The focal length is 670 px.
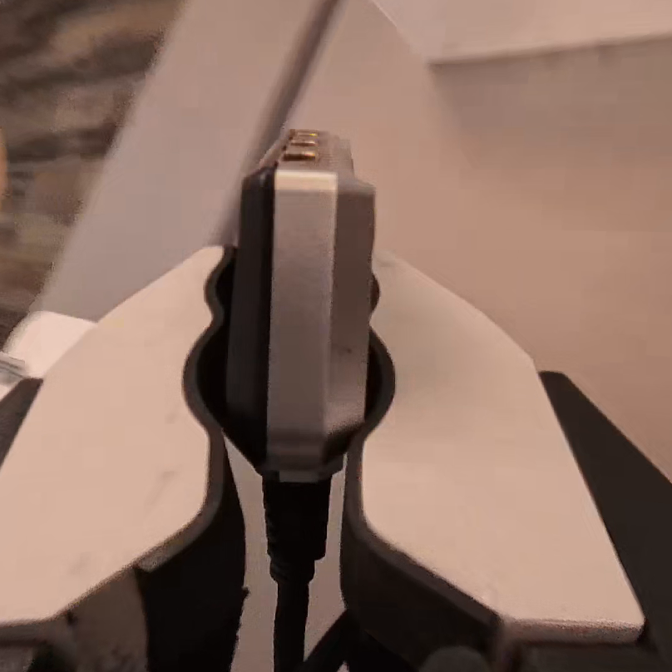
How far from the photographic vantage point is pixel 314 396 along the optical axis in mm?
85

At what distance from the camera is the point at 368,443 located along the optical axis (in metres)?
0.084

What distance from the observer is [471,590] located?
6.8 cm

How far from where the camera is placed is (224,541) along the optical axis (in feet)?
0.257

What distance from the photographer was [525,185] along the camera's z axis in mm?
278

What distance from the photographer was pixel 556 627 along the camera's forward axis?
6.6cm

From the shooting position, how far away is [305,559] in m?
0.108

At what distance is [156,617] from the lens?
0.069m

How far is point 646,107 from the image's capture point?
0.856ft
